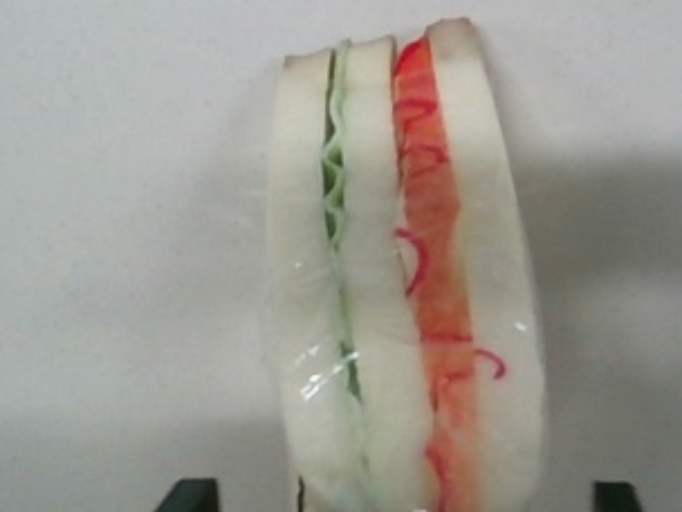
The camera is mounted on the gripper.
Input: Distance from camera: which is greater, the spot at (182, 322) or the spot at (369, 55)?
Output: The spot at (182, 322)
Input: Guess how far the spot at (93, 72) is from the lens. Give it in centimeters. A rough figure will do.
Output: 22 centimetres
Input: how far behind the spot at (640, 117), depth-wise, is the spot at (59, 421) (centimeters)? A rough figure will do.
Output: 4 centimetres
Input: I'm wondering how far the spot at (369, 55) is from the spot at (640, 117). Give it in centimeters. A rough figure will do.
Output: 7 centimetres
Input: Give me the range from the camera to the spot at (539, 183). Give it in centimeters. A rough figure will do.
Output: 21 centimetres
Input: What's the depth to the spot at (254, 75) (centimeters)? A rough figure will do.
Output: 21 centimetres
